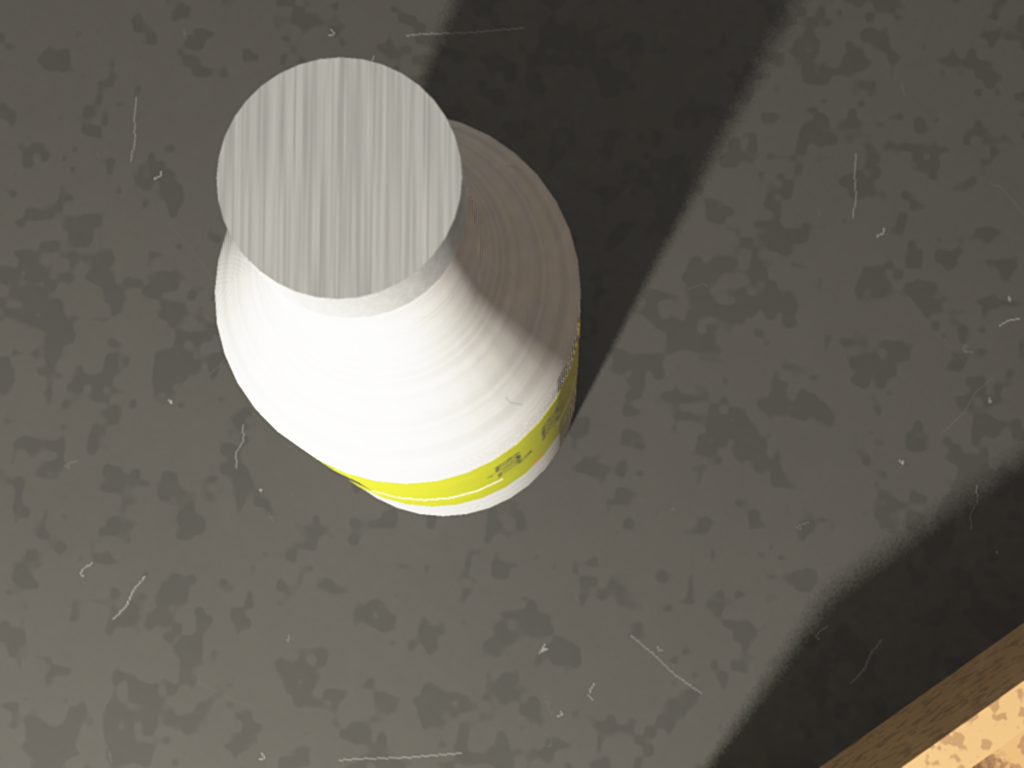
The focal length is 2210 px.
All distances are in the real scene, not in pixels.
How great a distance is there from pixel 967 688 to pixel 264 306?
0.636 ft

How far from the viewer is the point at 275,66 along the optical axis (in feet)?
1.666

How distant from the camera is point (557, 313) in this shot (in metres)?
0.352

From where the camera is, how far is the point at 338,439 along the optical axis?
13.77 inches

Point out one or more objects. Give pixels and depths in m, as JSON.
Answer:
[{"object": "bottle", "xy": [395, 288], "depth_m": 0.270}]

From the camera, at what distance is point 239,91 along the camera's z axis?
508 millimetres

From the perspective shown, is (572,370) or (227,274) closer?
(227,274)

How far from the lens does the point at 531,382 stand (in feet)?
1.155

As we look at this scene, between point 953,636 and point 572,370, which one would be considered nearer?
point 572,370

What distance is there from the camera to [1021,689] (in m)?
0.415

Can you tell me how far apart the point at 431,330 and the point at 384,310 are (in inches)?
1.19

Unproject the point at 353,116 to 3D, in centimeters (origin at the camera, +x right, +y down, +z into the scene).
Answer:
(-1.9, -3.3, 27.0)

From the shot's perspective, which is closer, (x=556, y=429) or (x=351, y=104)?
(x=351, y=104)

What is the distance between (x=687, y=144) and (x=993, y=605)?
12.4 centimetres

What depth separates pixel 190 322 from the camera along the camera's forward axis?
1.647 ft

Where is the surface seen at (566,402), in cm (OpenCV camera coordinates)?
(1.1, 0.4, 42.6)

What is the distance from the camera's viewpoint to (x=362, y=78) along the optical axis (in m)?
0.271
